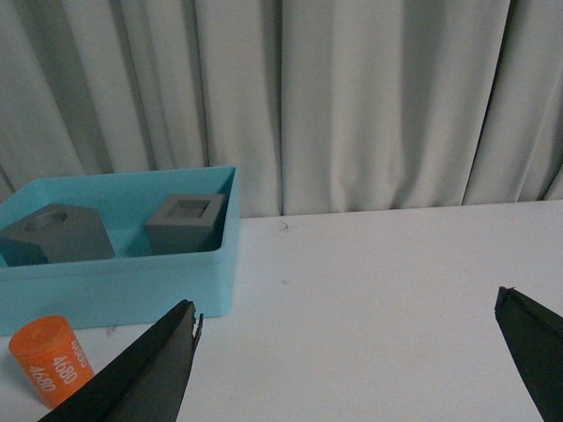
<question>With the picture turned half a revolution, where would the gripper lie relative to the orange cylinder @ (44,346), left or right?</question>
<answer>left</answer>
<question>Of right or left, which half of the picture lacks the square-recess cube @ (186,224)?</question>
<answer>right</answer>
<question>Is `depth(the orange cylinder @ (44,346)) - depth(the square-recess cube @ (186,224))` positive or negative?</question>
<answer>negative</answer>
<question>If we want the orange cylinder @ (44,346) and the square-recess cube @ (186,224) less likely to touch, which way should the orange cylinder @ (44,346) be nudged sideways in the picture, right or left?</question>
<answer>left</answer>
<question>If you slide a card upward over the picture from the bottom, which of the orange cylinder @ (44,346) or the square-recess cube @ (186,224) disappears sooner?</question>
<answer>the orange cylinder</answer>
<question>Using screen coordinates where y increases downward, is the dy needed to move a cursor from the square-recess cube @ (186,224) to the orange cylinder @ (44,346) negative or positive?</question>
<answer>positive</answer>
